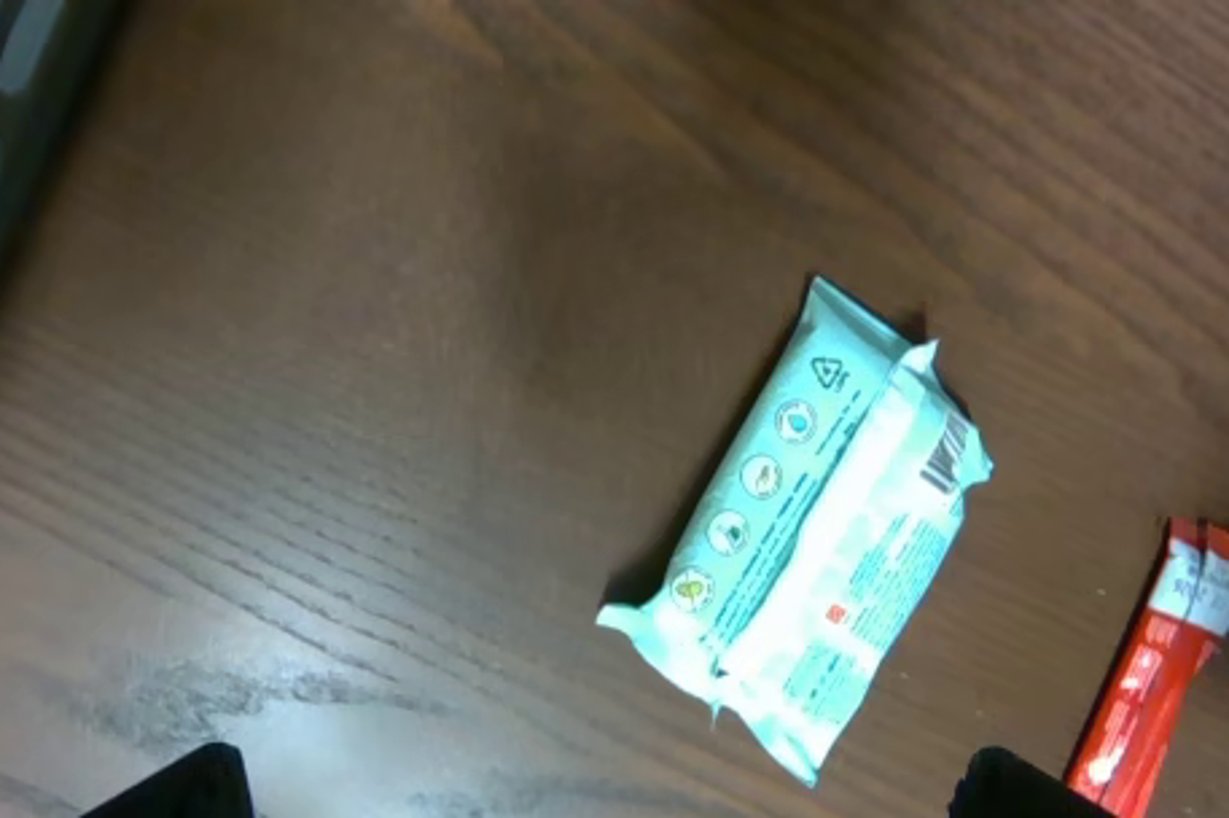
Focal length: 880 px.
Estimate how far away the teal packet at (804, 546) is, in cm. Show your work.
Real size: about 12.8 cm
Endpoints: (706, 700), (935, 345)
Size in pixels = sqrt((935 - 706)^2 + (700 - 345)^2) = 422 px
Depth = focal length * real size / size in pixels = 880 * 12.8 / 422 = 26.7 cm
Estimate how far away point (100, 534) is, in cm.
25.3
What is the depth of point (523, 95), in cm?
25.5
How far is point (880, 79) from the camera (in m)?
0.267
